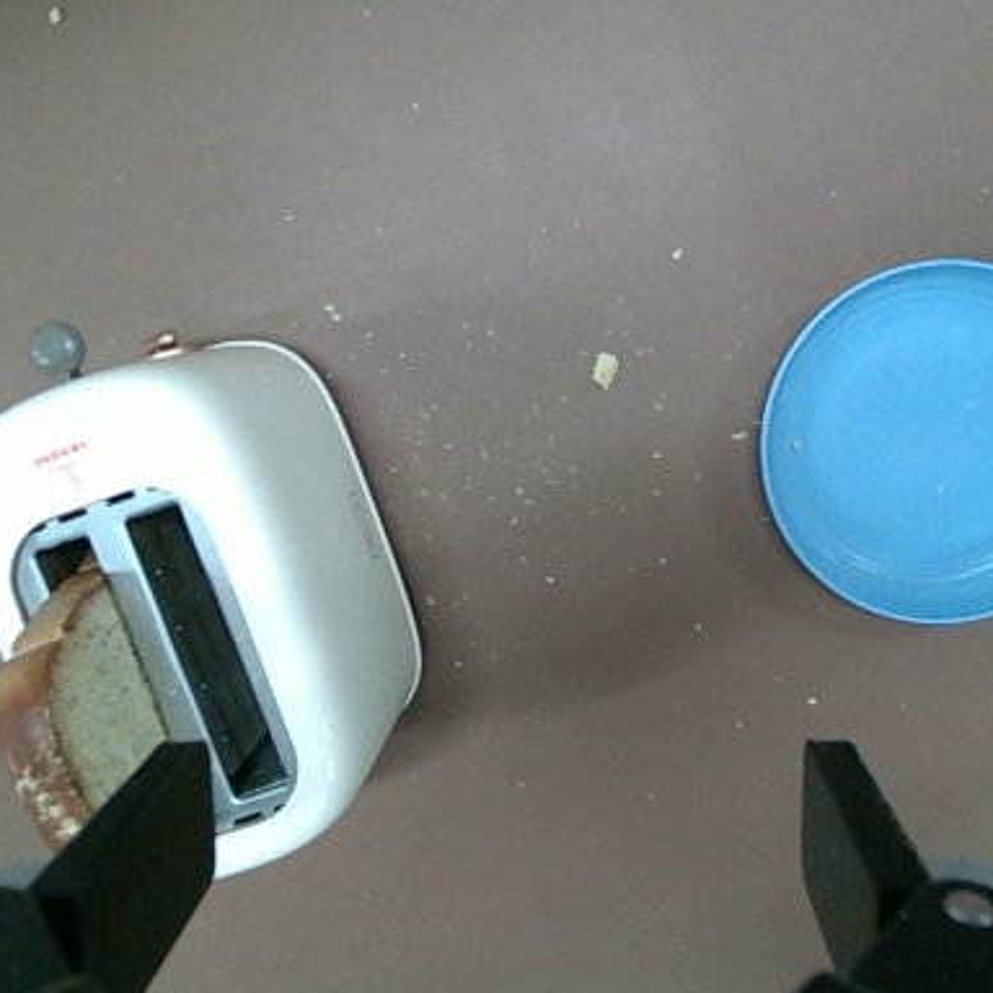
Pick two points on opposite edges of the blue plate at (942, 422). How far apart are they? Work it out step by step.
True size ~ 19.8 cm
Opposite edges: (943, 262), (943, 621)
Size in pixels = 621 - 262 = 359 px
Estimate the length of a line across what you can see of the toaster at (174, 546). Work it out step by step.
True size ~ 21.5 cm
Opposite edges: (106, 369), (292, 849)
Size in pixels = sqrt((292 - 106)**2 + (849 - 369)**2) = 515 px
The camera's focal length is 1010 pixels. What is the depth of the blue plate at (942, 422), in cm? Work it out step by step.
Distance from the camera = focal length * true size / size in pixels = 1010 * 19.8 / 359 = 55.7 cm
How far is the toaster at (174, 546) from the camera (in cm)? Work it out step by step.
Distance from the camera = focal length * true size / size in pixels = 1010 * 21.5 / 515 = 42.2 cm
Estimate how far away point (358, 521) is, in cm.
52.0
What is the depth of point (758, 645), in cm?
57.4
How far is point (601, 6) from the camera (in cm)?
54.3
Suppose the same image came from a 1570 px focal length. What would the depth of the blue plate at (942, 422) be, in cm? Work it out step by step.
Distance from the camera = focal length * true size / size in pixels = 1570 * 19.8 / 359 = 86.6 cm
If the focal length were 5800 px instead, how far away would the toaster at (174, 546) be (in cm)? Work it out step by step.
Distance from the camera = focal length * true size / size in pixels = 5800 * 21.5 / 515 = 242.1 cm
